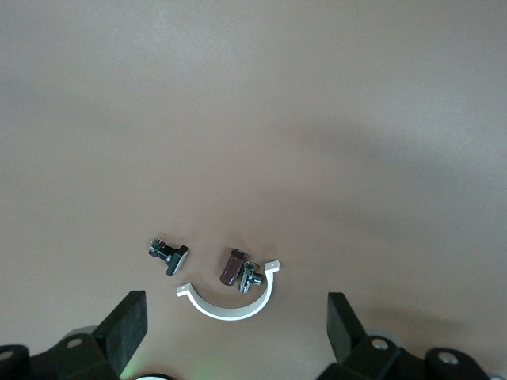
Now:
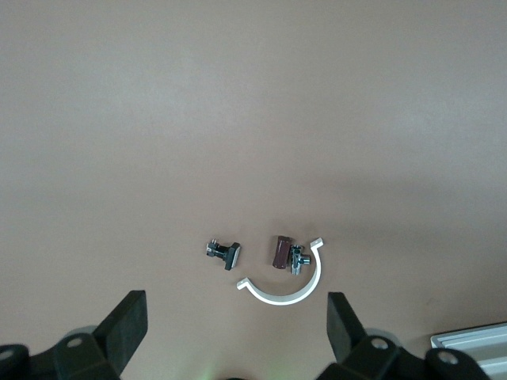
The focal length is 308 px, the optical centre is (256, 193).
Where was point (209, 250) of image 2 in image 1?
[152, 250]
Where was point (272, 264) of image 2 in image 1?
[220, 277]
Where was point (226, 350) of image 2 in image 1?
[156, 348]
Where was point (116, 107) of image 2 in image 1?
[59, 57]
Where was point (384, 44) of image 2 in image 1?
[407, 60]
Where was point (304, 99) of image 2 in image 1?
[296, 103]
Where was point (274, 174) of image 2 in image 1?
[242, 182]
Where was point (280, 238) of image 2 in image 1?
[233, 253]
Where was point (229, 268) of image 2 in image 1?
[170, 274]
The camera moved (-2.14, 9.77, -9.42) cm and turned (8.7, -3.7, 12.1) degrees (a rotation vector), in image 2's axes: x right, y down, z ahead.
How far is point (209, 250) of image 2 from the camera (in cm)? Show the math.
In image 1: (152, 250)
Lens distortion: small
Corrected for the turn = (152, 250) rotated by (-8.7, 3.7, -12.1) degrees = (189, 318)
Parallax in y = 318 − 250 = 68 px
Pixels from centre = 318 − 193 = 125 px
Depth = (focal length × move down − pixels from centre × move ahead) / parallax = (308 × 9.77 − 125 × (-9.42)) / 68 = (3009.16 − (-1177.5)) / 68 = 4186.66 / 68 = 61.6 cm
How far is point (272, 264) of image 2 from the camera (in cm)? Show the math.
In image 1: (220, 277)
Lens distortion: small
Corrected for the turn = (220, 277) rotated by (-8.7, 3.7, -12.1) degrees = (263, 333)
Parallax in y = 333 − 264 = 69 px
Pixels from centre = 333 − 193 = 140 px
Depth = (focal length × move down − pixels from centre × move ahead) / parallax = (308 × 9.77 − 140 × (-9.42)) / 69 = (3009.16 − (-1318.8)) / 69 = 4327.96 / 69 = 62.7 cm
